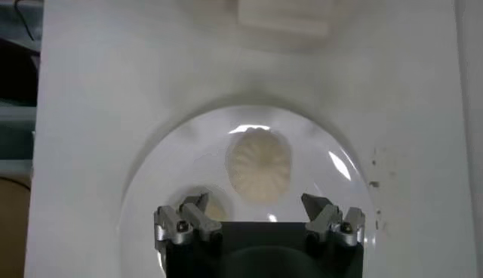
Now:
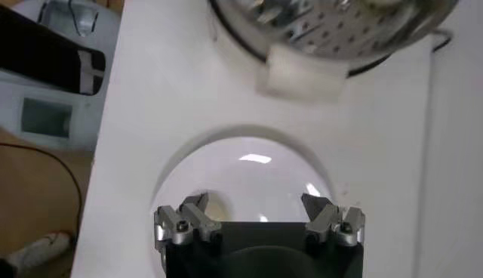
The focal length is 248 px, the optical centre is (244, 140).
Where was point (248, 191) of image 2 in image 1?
[249, 179]
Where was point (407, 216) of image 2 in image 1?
[456, 180]
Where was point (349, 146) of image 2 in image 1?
[369, 102]
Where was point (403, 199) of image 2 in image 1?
[448, 159]
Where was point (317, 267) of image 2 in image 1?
on the gripper
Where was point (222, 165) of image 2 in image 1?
[208, 150]
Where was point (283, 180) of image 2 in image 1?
[292, 157]
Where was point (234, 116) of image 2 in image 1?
[215, 84]
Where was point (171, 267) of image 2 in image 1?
on the gripper
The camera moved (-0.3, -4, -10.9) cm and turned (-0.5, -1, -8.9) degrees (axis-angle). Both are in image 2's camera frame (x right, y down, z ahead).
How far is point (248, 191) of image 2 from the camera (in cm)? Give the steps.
In image 1: (249, 179)
Lens distortion: small
With the camera's turn undone = (249, 179) rotated by (0.5, 1, 8.9) degrees = (247, 177)
Disparity in y = 177 - 191 = -14 px
Pixels from centre = 177 - 140 = 37 px
Depth = (focal length × move down - pixels from centre × move ahead) / disparity = (248 × (-4) - 37 × (-10.9)) / (-14) = (-992 - (-403.3)) / (-14) = -588.7 / (-14) = 42.1 cm
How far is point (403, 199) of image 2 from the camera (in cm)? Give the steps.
In image 1: (448, 159)
Lens distortion: small
With the camera's turn undone = (448, 159) rotated by (0.5, 1, 8.9) degrees = (450, 189)
Disparity in x = 450 - 403 = 47 px
Pixels from centre = 450 - 244 = 206 px
Depth = (focal length × move right - pixels from centre × move ahead) / disparity = (248 × (-0.3) - 206 × (-10.9)) / 47 = (-74.4 - (-2245.4)) / 47 = 2171 / 47 = 46.2 cm
